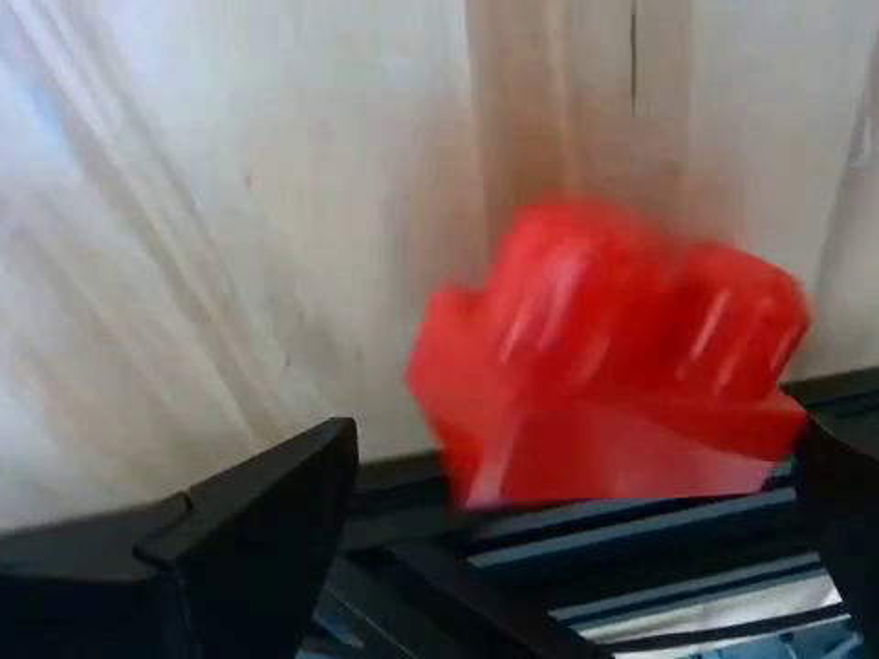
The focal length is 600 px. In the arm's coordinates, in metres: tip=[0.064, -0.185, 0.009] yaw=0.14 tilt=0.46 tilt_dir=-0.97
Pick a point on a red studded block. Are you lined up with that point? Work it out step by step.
Red studded block: at (608, 354)
Spot straight below the gripper: (572, 438)
Gap right in the image: about 0.002 m
Gap up in the image: about 0.028 m
Image right, in the arm's axes = (cos(yaw), sin(yaw)) = (cos(0.14), sin(0.14)) = (0.990, 0.140)
Image up, in the arm's axes = (-sin(yaw), cos(yaw)) = (-0.140, 0.990)
Move = gap right * image right + gap up * image up = 0.002 * (0.990, 0.140) + 0.028 * (-0.140, 0.990) = (-0.002, 0.028) m
Goal = tip + move = (0.064, -0.185) + (-0.002, 0.028) = (0.062, -0.157) m
Distance to move = sqrt((-0.002)^2 + 0.028^2) = 0.028 m
Lined up (within 0.02 m)? 0.028 >= 0.02, so no
